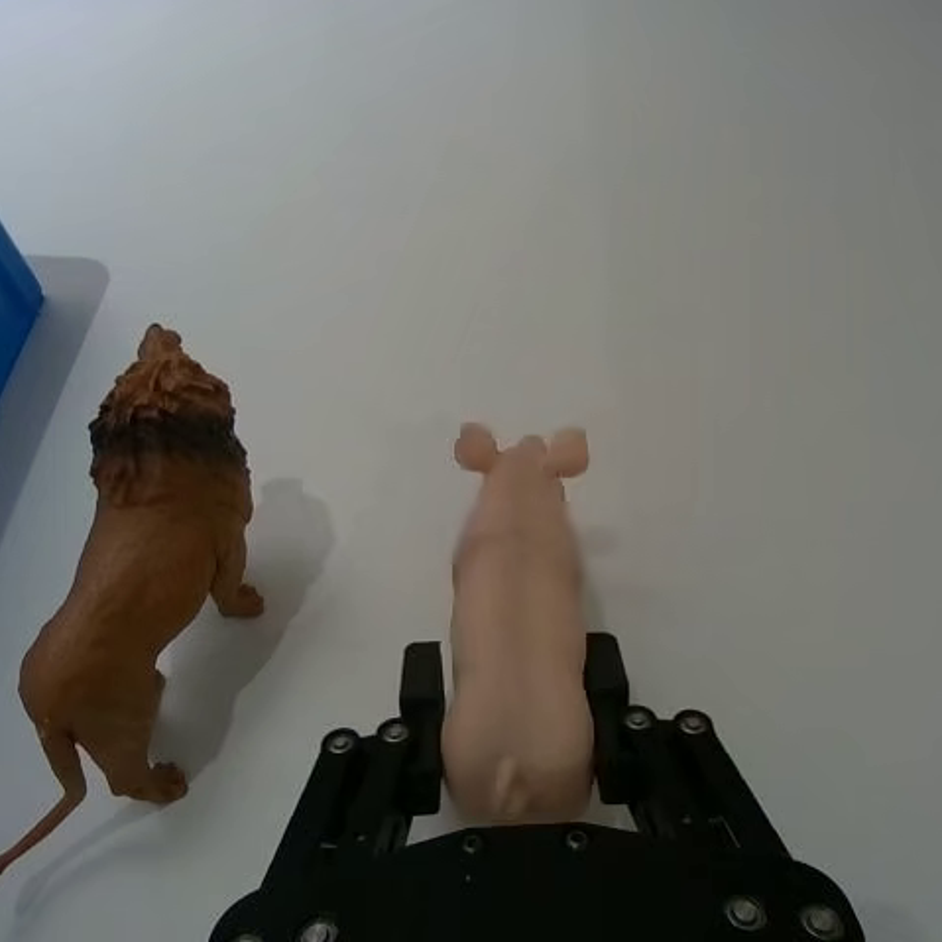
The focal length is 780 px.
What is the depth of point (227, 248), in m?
0.292
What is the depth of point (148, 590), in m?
0.162
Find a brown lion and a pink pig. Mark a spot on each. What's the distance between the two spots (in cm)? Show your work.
Brown lion: pixel (148, 569), depth ≈ 16.2 cm
Pink pig: pixel (516, 590), depth ≈ 16.2 cm
Difference across the image ≈ 7.7 cm
Depth difference = 16.2 − 16.2 = 0.0 cm
Straight-line distance = √(difference across the image² + depth difference²) = √(7.7² + 0.0²) = 7.7 cm
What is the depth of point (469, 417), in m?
0.242
